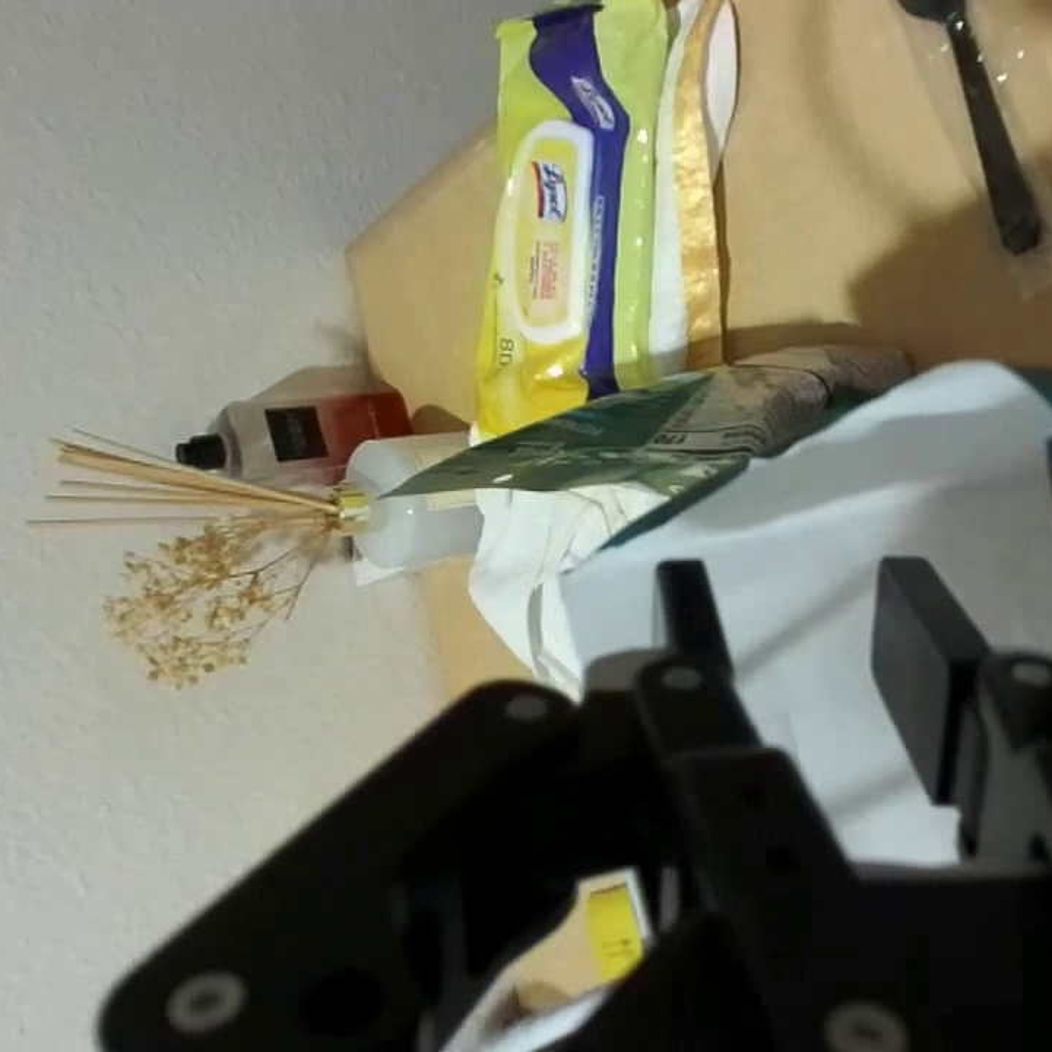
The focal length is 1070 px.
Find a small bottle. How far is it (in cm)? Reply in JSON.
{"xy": [409, 531], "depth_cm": 63.1}
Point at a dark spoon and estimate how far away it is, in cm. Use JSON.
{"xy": [1014, 206], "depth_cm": 39.9}
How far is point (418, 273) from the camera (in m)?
0.704
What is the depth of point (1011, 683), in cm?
12.7
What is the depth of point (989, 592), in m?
0.173
